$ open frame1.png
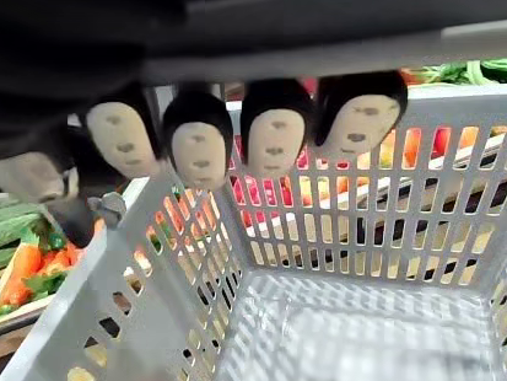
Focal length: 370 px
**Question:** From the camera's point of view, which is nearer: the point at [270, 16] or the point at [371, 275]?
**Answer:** The point at [270, 16] is in front.

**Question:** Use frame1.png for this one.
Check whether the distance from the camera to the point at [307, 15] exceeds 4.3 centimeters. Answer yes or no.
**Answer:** Yes

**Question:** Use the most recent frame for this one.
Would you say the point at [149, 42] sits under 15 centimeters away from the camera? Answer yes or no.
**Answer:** Yes

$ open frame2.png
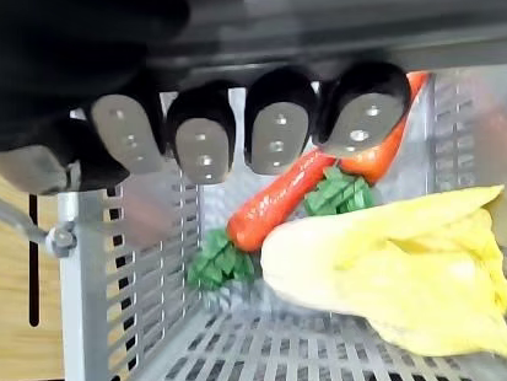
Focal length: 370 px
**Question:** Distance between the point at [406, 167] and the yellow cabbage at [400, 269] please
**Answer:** The distance is about 10.0 centimeters.

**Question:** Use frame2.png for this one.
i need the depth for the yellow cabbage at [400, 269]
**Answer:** Close to 27.1 centimeters.

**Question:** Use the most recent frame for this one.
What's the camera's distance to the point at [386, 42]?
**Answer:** Close to 6.9 centimeters.

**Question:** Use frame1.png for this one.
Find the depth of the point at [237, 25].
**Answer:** It's about 6.4 centimeters away.

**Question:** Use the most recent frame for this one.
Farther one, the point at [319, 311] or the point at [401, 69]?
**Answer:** Farther: the point at [319, 311]

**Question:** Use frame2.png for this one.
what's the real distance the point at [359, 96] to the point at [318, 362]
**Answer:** Just about 22.9 centimeters.

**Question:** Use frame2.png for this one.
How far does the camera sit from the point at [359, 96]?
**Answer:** Depth: 7.4 centimeters.

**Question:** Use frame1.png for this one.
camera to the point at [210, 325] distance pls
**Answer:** 32.0 centimeters or so.

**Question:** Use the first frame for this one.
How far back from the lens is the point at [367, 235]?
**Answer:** Looks like 33.3 centimeters.

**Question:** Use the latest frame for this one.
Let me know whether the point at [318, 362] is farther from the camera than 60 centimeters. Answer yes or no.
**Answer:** No

